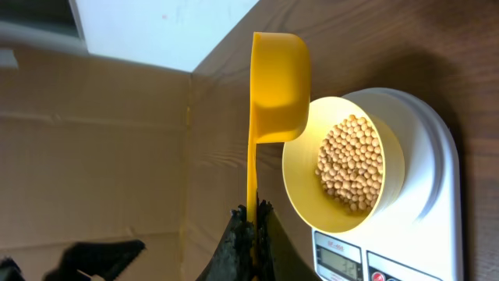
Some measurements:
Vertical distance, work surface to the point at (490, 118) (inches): 0.0
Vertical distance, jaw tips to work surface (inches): 8.0
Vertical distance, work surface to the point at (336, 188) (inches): 1.9
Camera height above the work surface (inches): 9.8
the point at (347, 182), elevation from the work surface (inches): 1.9
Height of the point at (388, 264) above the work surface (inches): 0.8
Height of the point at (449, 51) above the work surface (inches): 0.0
